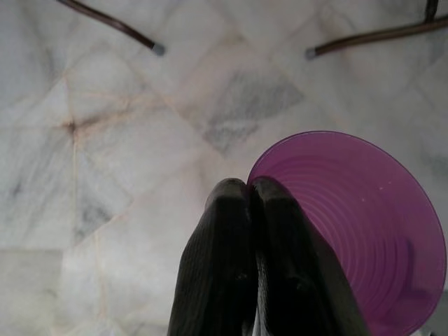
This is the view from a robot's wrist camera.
Prompt: The surface at (375,17) is how far from the surface at (195,130)? Use cm.
Response: 59.3 cm

Prompt: In this picture, how far from the camera is the purple cup @ (364,224)? Use cm.
Response: 13.4 cm

Prompt: Taking depth into account, what's the distance between the surface at (144,295) and the purple cup @ (364,224)? Use cm.
Response: 65.6 cm

